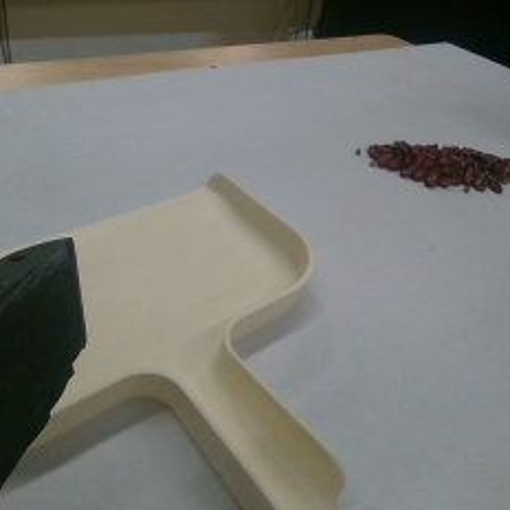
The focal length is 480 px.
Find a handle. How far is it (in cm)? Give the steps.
Location: (280, 471)
Opposite edges: (215, 468), (287, 411)
Size in the image = √((287 − 215)² + (468 − 411)²) = 92 px
Actual size ≈ 3.0 cm
Depth = focal length × actual size / size in the image = 480 × 3.0 / 92 = 15.7 cm
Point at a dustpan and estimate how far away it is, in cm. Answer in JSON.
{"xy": [196, 264], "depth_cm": 23.5}
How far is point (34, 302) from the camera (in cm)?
7.3
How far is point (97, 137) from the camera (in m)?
0.318
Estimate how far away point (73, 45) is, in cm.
139.7
